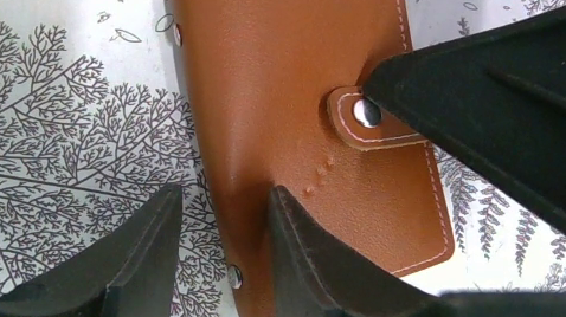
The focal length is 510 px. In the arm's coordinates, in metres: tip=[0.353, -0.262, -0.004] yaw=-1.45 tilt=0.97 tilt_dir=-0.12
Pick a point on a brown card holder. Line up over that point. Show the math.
Brown card holder: at (293, 20)
Spot straight below the gripper: (223, 195)
Offset right in the image ≈ 0.020 m
Offset up in the image ≈ 0.052 m
Image right, in the arm's axes = (cos(yaw), sin(yaw)) = (cos(-1.45), sin(-1.45)) = (0.121, -0.993)
Image up, in the arm's axes = (-sin(yaw), cos(yaw)) = (0.993, 0.121)
Move = offset right · image right + offset up · image up = 0.020 · (0.121, -0.993) + 0.052 · (0.993, 0.121) = (0.054, -0.014) m
Target = tip + move = (0.353, -0.262) + (0.054, -0.014) = (0.407, -0.276) m
Distance to move = √(0.054² + (-0.014)²) = 0.056 m
Lined up before the move (within 0.02 m)? 0.056 ≥ 0.02, so no
